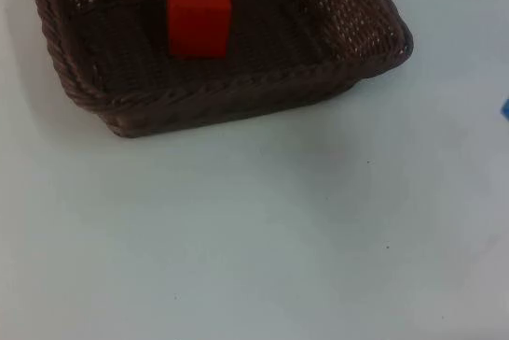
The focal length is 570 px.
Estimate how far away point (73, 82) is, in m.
0.41
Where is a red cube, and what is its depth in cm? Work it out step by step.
Pixel: (198, 24)
Opposite edges: (167, 26), (229, 26)
Apparent span = 229 - 167 = 62 px
Actual span ≈ 5.2 cm
Distance = focal length * actual span / apparent span = 570 * 5.2 / 62 = 47.8 cm
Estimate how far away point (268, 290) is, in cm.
43.0
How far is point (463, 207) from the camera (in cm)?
49.3
